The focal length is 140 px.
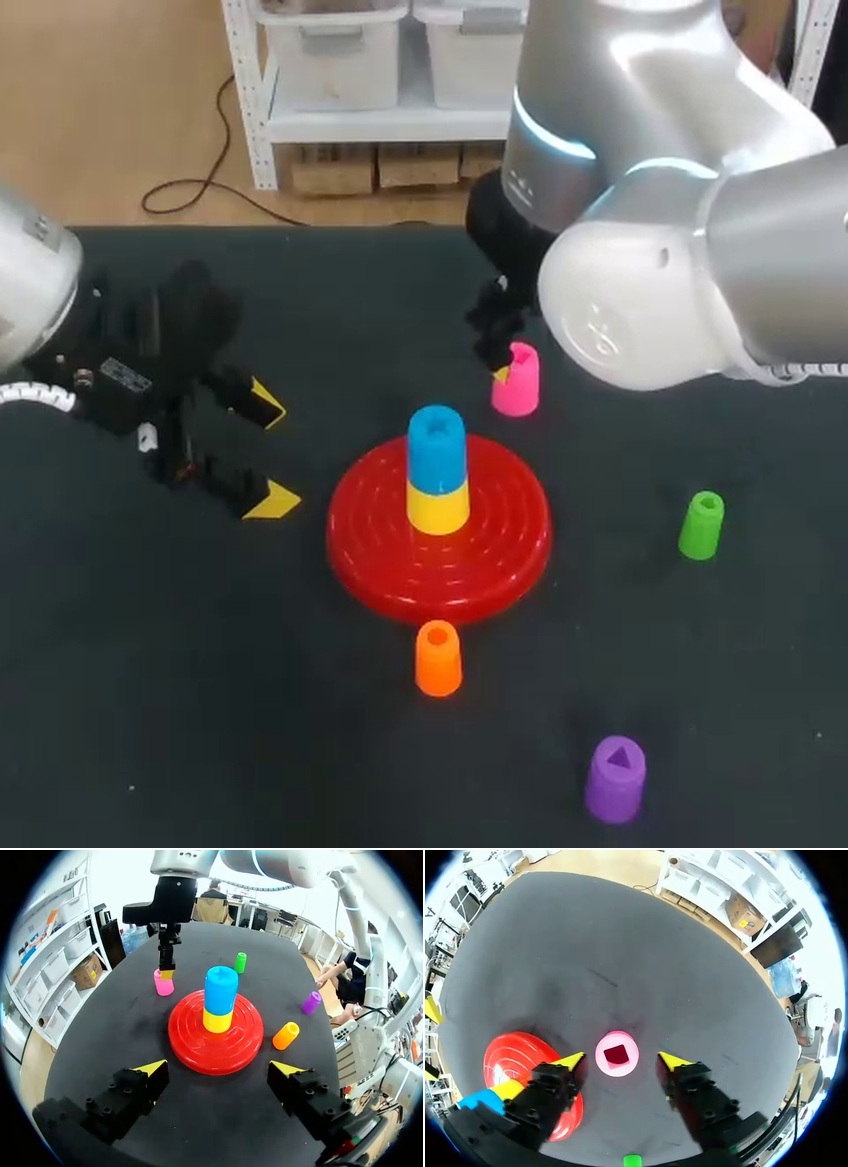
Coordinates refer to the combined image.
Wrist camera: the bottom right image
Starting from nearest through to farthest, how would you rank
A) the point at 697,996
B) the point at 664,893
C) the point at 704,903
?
the point at 697,996 < the point at 704,903 < the point at 664,893

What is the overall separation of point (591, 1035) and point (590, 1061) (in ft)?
0.102

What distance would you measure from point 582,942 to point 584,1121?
0.246 meters

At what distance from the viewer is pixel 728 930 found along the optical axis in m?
1.065

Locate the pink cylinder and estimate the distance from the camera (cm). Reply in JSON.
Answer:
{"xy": [616, 1055], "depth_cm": 10.4}

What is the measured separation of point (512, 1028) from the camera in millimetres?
144

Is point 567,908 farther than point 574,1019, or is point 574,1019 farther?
point 567,908

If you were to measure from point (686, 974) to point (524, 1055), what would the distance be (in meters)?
0.224

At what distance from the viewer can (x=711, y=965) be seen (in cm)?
18.0

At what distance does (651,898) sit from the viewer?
190mm

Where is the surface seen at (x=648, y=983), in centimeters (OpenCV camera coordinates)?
(1.5, -2.9, 16.8)

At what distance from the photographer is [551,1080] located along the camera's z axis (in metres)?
0.064

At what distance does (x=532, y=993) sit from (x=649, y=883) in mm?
1631

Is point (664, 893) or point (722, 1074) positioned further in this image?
point (664, 893)

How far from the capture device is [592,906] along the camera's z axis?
179 mm

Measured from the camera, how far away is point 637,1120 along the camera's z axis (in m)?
0.142

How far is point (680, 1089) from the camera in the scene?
67mm

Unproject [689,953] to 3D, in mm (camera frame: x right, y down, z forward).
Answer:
(76, -76, 180)
